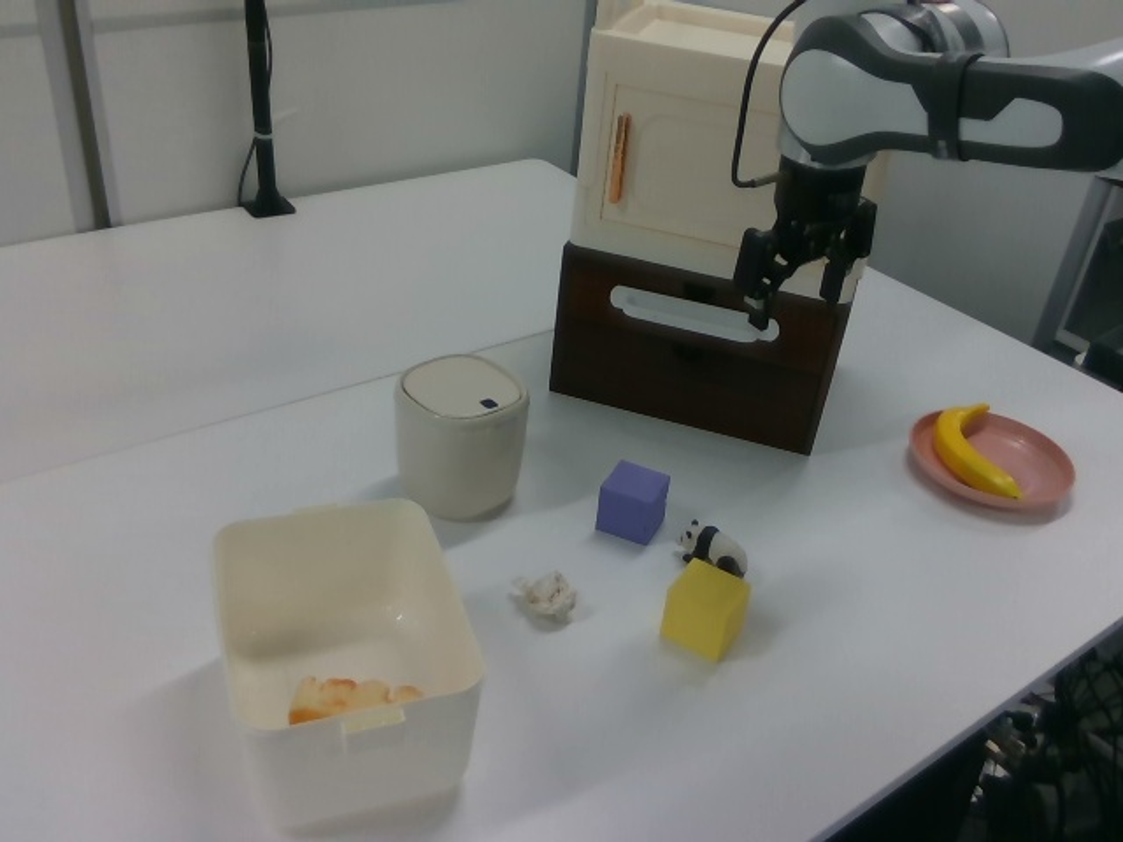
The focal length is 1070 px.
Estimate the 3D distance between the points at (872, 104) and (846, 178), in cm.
19.5
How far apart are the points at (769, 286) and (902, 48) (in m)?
0.28
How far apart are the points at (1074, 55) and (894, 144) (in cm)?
12.3
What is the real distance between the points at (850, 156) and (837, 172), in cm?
16.2
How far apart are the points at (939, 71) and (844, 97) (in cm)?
6.9
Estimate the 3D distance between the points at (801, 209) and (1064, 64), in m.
0.31
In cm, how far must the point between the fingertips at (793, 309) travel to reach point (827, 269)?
5.3
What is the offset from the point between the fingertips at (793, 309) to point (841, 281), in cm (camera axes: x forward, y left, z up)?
-0.4, -4.5, 2.7
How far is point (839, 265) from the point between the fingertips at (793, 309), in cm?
6.0
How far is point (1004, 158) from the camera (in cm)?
67.8
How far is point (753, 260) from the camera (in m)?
0.96
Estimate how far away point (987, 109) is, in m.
0.67
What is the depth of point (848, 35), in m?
0.74
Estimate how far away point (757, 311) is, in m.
1.01
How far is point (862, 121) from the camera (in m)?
0.74
